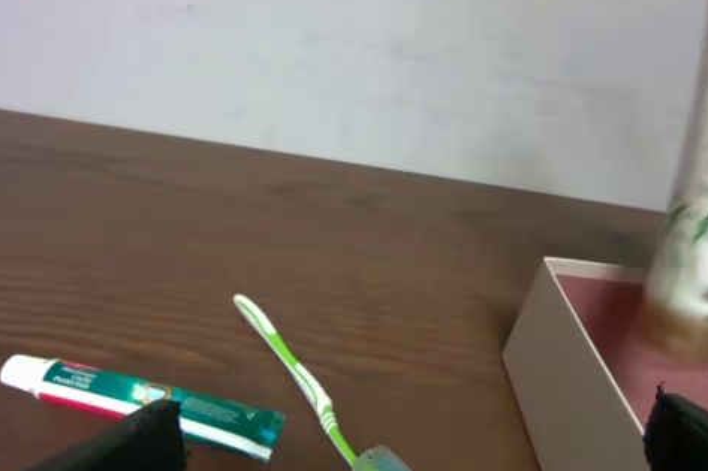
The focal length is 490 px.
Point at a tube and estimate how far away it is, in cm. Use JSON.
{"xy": [65, 383], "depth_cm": 25.0}
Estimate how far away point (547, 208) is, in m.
0.621
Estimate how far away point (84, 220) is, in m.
0.399
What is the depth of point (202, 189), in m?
0.481
